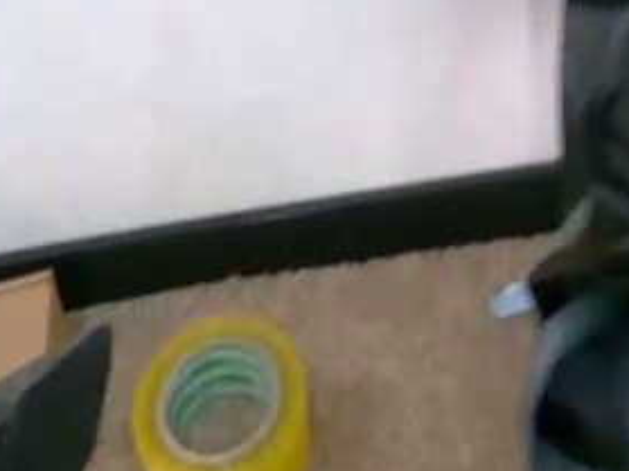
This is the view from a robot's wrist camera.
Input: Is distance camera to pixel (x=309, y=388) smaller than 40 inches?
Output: Yes
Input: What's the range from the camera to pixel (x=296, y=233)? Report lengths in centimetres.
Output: Approximately 60.3 centimetres
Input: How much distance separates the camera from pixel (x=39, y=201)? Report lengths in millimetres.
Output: Approximately 583 millimetres
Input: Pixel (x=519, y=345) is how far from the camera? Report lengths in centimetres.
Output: Approximately 55.4 centimetres
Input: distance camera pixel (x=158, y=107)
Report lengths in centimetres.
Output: Approximately 55.1 centimetres
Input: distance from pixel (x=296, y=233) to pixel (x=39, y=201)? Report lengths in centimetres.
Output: Approximately 20.4 centimetres
